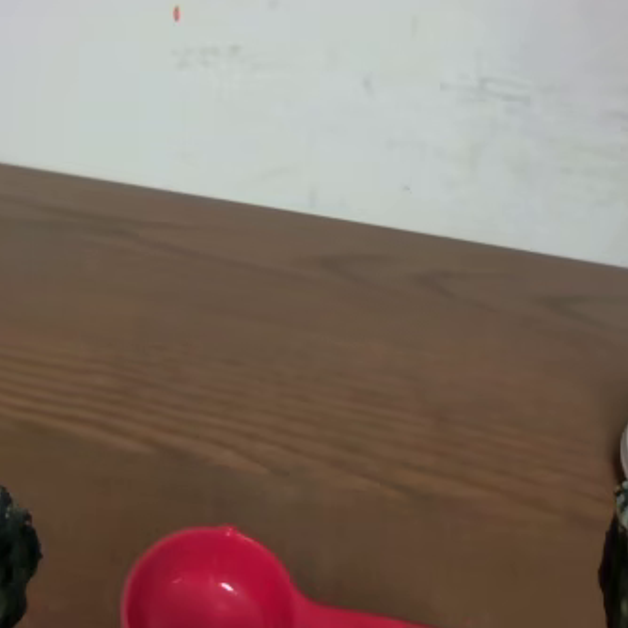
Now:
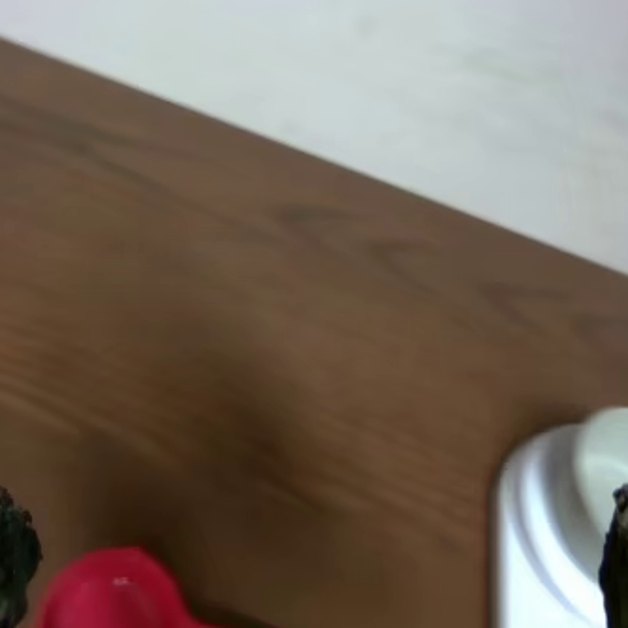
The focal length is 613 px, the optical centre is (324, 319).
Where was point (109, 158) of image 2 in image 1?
[150, 239]
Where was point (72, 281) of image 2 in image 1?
[127, 328]
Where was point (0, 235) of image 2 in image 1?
[54, 301]
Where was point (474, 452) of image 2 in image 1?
[581, 433]
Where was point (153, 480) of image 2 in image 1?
[236, 486]
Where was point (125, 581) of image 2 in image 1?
[219, 561]
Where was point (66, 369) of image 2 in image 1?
[130, 398]
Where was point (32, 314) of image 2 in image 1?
[90, 357]
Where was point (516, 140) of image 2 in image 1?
[531, 161]
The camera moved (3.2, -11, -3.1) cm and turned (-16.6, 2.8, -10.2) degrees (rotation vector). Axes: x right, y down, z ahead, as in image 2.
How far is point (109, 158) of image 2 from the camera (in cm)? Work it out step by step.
Same point in image 1: (150, 239)
Lens distortion: small
With the camera's turn undone = (150, 239) rotated by (16.6, -2.8, 10.2) degrees = (135, 6)
Shift in y = 6 - 158 = -152 px
Pixels from centre = 6 - 319 = -313 px
Depth = (focal length * move down - pixels from centre * move ahead) / shift = (613 * (-11) - (-313) * (-3.1)) / (-152) = (-6743 - 970.3) / (-152) = -7713.3 / (-152) = 50.7 cm
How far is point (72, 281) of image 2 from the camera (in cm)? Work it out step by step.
Same point in image 1: (127, 328)
Lens distortion: small
With the camera's turn undone = (127, 328) rotated by (16.6, -2.8, 10.2) degrees = (101, 104)
Shift in y = 104 - 281 = -177 px
Pixels from centre = 104 - 319 = -215 px
Depth = (focal length * move down - pixels from centre * move ahead) / shift = (613 * (-11) - (-215) * (-3.1)) / (-177) = (-6743 - 666.5) / (-177) = -7409.5 / (-177) = 41.9 cm
